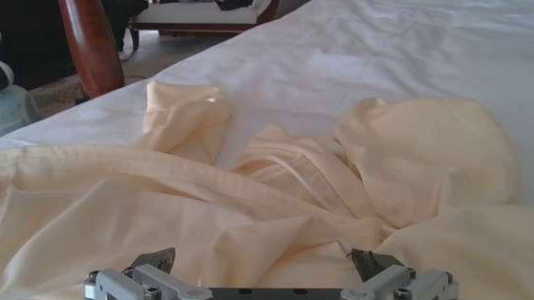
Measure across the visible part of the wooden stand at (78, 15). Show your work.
True size ≈ 8.5 cm
Edges: (63, 20), (102, 8)
Apparent size = √((102 − 63)² + (20 − 8)²) = 41 px
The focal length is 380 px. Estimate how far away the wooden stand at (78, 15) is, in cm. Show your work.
Depth = focal length × true size ÷ apparent size = 380 × 8.5 ÷ 41 = 78.8 cm
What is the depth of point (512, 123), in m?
0.430
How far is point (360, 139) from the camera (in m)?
0.399
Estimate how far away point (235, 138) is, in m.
0.452
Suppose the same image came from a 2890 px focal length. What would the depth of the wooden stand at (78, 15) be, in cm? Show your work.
Depth = focal length × true size ÷ apparent size = 2890 × 8.5 ÷ 41 = 599.1 cm
